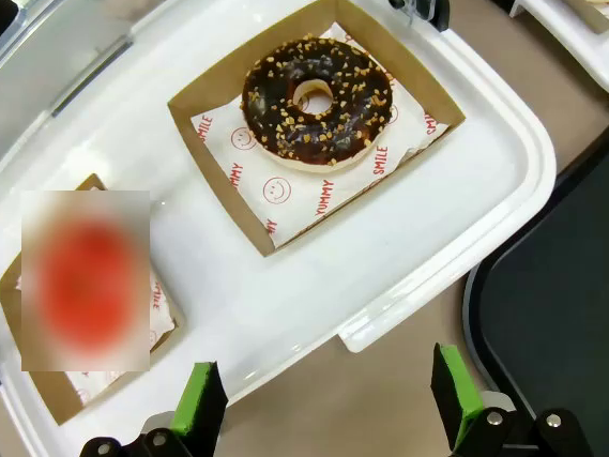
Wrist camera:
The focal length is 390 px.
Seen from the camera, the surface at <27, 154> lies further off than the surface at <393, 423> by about 0.075 m.
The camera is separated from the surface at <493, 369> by 0.209 m.
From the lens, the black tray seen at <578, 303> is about 0.207 m away.
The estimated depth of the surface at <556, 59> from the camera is 0.238 m.
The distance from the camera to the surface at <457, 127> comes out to 0.235 m.
